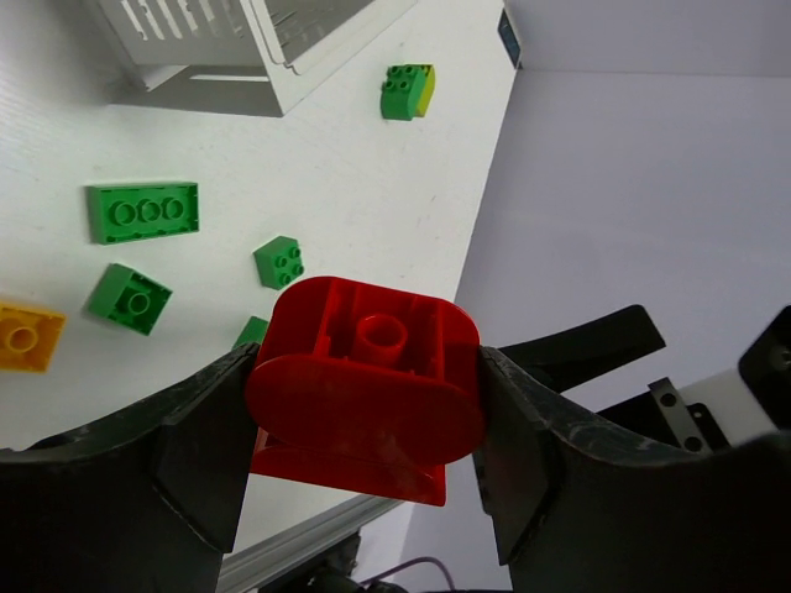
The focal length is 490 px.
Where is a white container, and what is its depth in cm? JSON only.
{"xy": [220, 56], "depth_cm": 19.9}
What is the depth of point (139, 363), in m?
0.32
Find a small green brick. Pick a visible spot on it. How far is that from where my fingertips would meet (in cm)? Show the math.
Where the fingertips would meet: at (368, 355), depth: about 14.9 cm
Small green brick: at (127, 299), depth: about 28.0 cm
Ahead = object depth - fingertip depth = 28.0 - 14.9 = 13.1 cm
Right of the fingertips: about -14.5 cm
Down from the fingertips: about -1.8 cm
Straight-line distance = sqrt(ahead^2 + right^2 + down^2) = sqrt(13.1^2 + (-14.5)^2 + (-1.8)^2) = 19.6 cm
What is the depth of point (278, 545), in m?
0.51
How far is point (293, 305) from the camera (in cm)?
13.0
